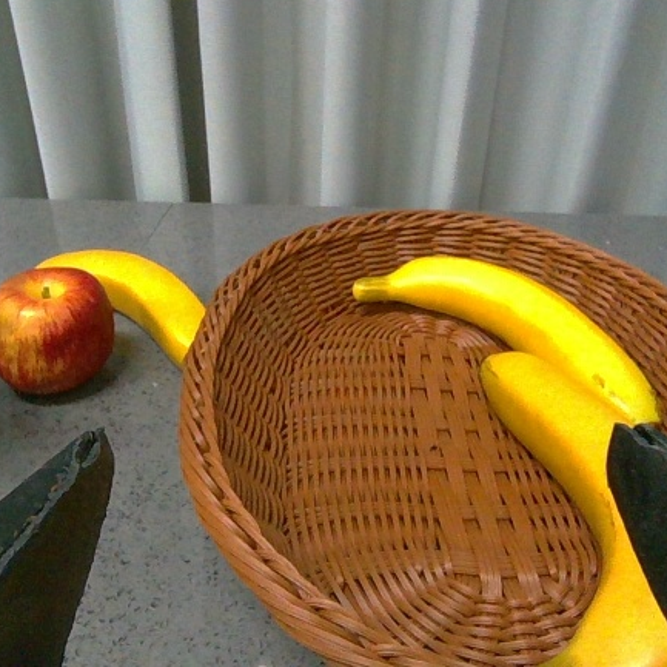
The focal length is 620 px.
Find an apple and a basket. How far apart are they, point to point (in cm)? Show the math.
Apple: pixel (50, 316), depth ≈ 33.2 cm
Basket: pixel (361, 489), depth ≈ 28.3 cm
Offset in the image plane ≈ 18.1 cm
Depth offset = 33.2 − 28.3 = 4.9 cm
Distance = √(offset in the image plane² + depth offset²) = √(18.1² + 4.9²) = 18.8 cm
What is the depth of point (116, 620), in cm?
24.0
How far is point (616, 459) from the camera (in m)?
0.10
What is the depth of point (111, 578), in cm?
25.6
